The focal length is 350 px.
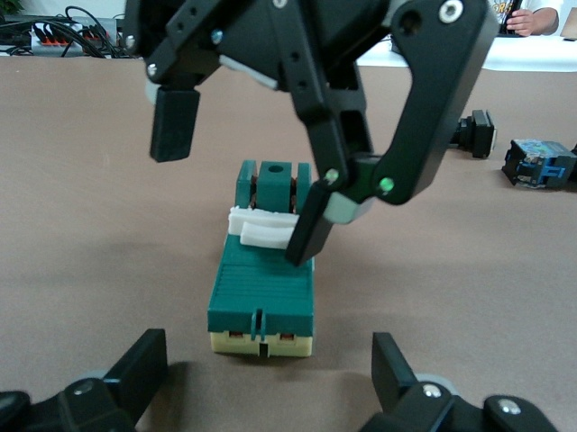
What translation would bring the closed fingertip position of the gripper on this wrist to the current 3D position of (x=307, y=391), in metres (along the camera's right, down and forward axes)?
(0.017, 0.008, -0.022)

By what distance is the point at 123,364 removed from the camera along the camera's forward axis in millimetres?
121

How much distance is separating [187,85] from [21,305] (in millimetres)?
138

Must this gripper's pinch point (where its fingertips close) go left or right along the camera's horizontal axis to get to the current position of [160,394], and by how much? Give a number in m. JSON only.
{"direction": "left", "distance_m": 0.042}

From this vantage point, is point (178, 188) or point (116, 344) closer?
point (116, 344)

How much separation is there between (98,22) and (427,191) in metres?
0.81

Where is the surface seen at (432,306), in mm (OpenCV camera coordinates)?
(73, 45, 181)

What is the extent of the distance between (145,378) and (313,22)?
0.14 m

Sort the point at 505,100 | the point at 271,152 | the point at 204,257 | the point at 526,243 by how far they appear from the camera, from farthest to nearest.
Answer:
the point at 505,100
the point at 271,152
the point at 526,243
the point at 204,257

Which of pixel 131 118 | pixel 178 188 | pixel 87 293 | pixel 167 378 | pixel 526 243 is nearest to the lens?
pixel 167 378

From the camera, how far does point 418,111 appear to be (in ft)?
0.35

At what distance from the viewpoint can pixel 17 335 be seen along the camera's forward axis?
0.521ft

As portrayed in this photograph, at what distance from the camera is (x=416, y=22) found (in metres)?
0.10

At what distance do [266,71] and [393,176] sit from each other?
0.202ft

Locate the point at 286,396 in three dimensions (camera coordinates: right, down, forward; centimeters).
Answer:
(-0.2, 7.1, 14.0)

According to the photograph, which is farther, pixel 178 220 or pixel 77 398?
pixel 178 220

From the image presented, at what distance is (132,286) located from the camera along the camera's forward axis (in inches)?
7.32

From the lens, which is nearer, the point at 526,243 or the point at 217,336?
the point at 217,336

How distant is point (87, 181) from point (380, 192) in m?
0.25

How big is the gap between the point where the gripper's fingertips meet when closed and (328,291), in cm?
4.5

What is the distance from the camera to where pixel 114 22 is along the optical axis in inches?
31.60

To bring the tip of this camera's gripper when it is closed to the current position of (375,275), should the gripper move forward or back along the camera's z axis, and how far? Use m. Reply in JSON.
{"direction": "forward", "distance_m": 0.035}

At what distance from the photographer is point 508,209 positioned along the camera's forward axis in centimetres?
26.4

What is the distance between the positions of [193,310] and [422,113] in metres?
0.14

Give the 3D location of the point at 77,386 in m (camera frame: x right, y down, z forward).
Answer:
(-0.065, 0.051, 0.105)

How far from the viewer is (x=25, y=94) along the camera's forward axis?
45.8cm

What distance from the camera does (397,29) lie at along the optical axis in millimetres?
105
